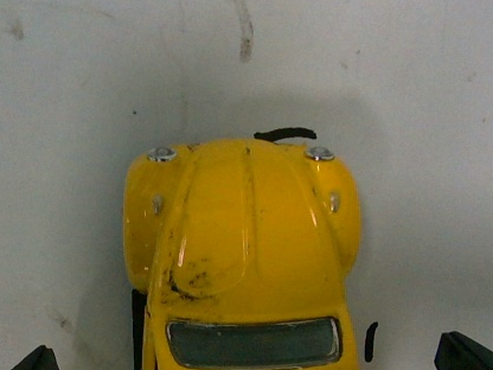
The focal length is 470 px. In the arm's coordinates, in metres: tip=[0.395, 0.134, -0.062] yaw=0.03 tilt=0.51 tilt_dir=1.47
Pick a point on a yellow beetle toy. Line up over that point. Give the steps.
Yellow beetle toy: pixel (244, 311)
Spot straight below the gripper: (225, 349)
Error right in the image ≈ 0.000 m
Error up in the image ≈ 0.011 m
Image right, in the arm's axes = (cos(yaw), sin(yaw)) = (cos(0.03), sin(0.03)) = (1.000, 0.030)
Image up, in the arm's axes = (-sin(yaw), cos(yaw)) = (-0.030, 1.000)
Move = error right * image right + error up * image up = 0.000 * (1.000, 0.030) + 0.011 * (-0.030, 1.000) = (0.000, 0.011) m
Target = tip + move = (0.395, 0.134) + (0.000, 0.011) = (0.395, 0.145) m
Distance to move = sqrt(0.000^2 + 0.011^2) = 0.011 m
Lined up to begin with (within 0.02 m)? 0.011 < 0.02, so yes
